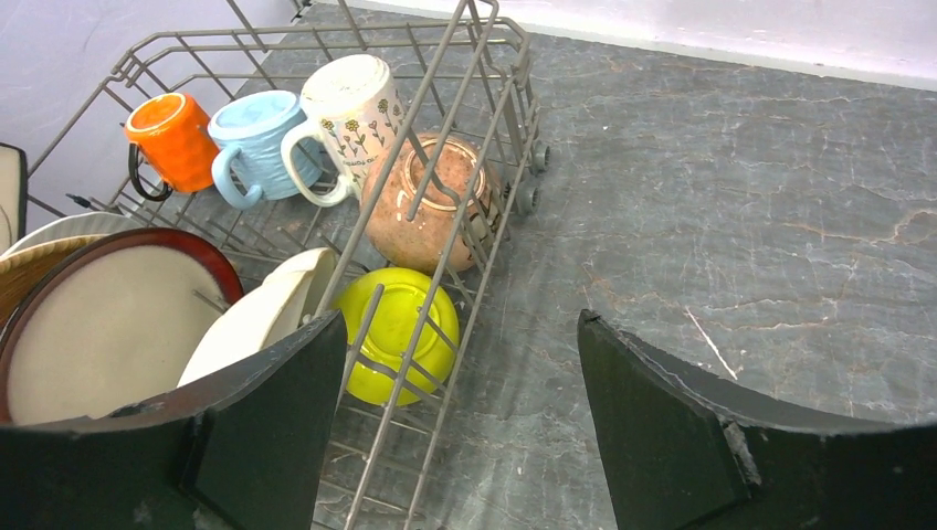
Input: Would you agree or disagree that, from the camera's view, the white patterned mug located at <349, 99> is not on the gripper's right?
Output: Agree
Input: When adding a border on one side to centre the smooth light-blue mug located at <252, 124>, which side is left without a border, left or right?
Output: Right
Input: If the camera pans left, does the smooth light-blue mug located at <252, 124> leave the frame later or earlier than whatever is at the centre right now?
Output: Later
